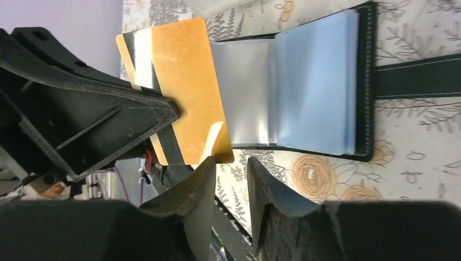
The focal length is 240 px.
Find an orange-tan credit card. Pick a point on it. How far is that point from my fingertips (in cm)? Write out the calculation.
Where the fingertips would meet: pixel (231, 162), depth ≈ 14.9 cm
Orange-tan credit card: pixel (181, 89), depth ≈ 13.1 cm
Forward = object depth - fingertip depth = 13.1 - 14.9 = -1.8 cm
Right of the fingertips ≈ -2.8 cm
Down from the fingertips ≈ -4.2 cm
Total distance = √(forward² + right² + down²) = √((-1.8)² + (-2.8)² + (-4.2)²) = 5.4 cm
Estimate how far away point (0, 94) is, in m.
0.13
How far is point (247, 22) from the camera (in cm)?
23.9
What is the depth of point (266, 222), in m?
0.07
